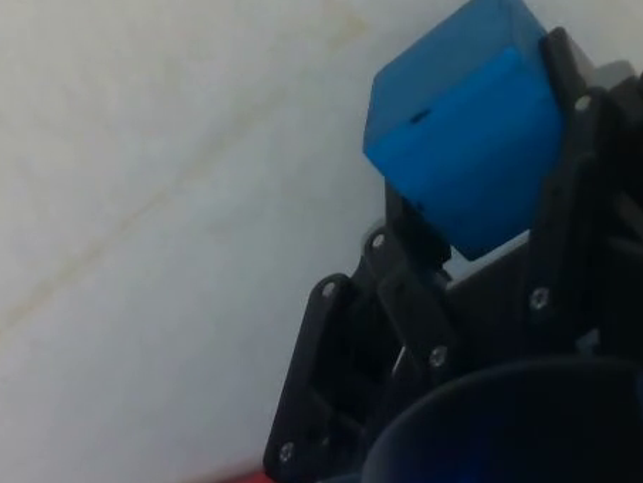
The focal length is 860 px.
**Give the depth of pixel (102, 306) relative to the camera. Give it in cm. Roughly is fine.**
Maybe 43cm.

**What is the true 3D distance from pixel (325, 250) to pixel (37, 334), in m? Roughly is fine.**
Just about 0.15m.

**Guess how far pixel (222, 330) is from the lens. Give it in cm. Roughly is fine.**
Estimated at 43cm.

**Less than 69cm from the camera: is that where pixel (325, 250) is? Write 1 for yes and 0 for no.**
1

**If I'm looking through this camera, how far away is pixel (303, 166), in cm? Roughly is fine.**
About 38cm.

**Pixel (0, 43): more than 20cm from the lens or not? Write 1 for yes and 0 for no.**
1

